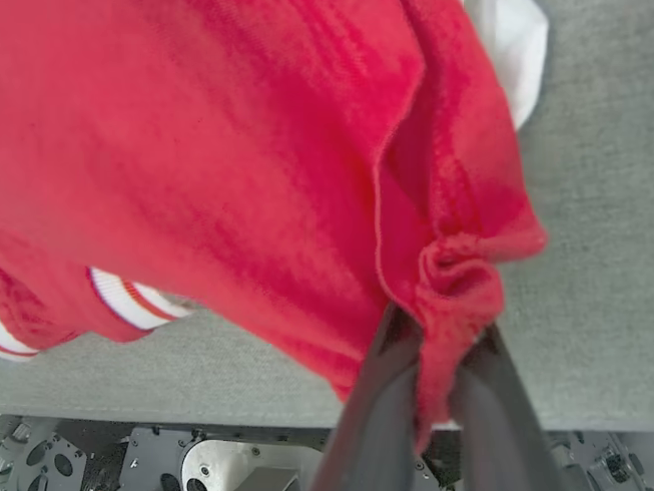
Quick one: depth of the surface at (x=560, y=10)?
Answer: Approximately 9.6 cm
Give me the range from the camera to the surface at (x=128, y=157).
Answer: Approximately 13.7 cm
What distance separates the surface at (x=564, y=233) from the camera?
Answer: Approximately 10.9 cm
